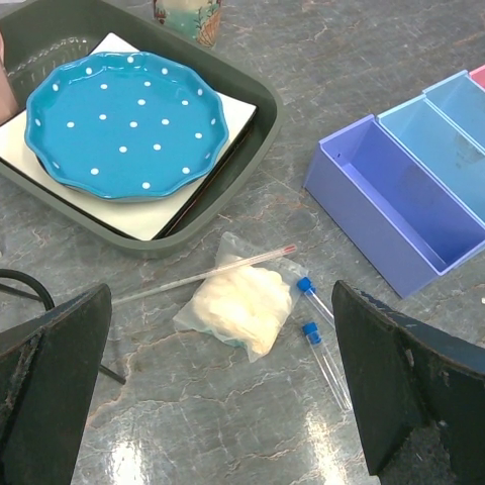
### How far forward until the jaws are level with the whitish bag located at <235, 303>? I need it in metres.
0.103

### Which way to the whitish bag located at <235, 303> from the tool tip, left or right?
right

